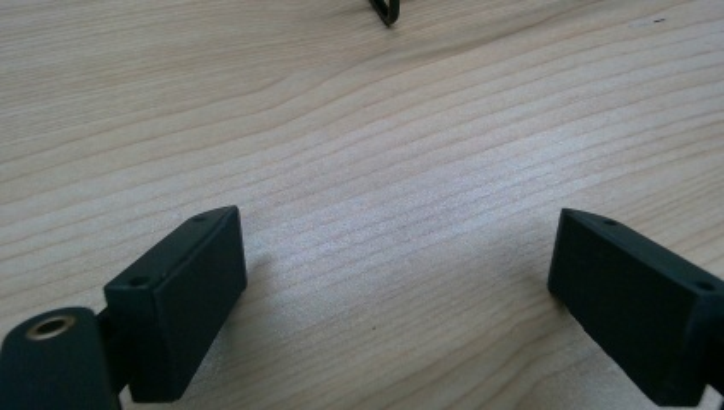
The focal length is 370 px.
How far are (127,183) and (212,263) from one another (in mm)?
62

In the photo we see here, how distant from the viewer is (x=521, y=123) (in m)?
0.127

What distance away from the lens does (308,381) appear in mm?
90

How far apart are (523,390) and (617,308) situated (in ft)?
0.106

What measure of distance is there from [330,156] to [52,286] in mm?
86

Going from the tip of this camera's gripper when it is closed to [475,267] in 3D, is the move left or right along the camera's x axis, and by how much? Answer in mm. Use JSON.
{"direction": "right", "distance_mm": 22}

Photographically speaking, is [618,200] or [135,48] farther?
[135,48]

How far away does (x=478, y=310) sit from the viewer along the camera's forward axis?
0.098 m

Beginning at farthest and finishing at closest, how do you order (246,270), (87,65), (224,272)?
(87,65)
(246,270)
(224,272)

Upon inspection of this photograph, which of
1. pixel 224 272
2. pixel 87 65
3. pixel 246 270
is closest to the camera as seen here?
pixel 224 272

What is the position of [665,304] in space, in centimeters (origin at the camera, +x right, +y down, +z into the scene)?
(5.1, 1.7, 6.2)

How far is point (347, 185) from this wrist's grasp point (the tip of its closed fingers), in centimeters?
2.0

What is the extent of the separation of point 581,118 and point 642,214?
0.125ft

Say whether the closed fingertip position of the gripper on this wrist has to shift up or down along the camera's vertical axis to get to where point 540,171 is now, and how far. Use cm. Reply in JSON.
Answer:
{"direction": "up", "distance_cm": 1.8}

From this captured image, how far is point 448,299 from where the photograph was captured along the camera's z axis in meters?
0.099

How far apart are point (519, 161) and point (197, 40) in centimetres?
13.0

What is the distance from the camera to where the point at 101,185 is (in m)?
0.115

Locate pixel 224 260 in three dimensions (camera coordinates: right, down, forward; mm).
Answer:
(-30, 12, 79)

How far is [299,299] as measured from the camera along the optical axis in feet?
0.325

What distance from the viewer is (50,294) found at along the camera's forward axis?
0.099 m

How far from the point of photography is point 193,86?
0.441 ft

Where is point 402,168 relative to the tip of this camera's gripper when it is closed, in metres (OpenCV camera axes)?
(0.003, -0.019, 0.005)

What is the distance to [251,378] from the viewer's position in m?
0.090

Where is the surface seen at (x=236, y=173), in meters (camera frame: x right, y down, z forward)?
(-0.040, -0.010, 0.117)

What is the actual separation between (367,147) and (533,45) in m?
0.083

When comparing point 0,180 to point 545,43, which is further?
point 545,43

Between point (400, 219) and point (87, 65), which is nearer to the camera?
point (400, 219)
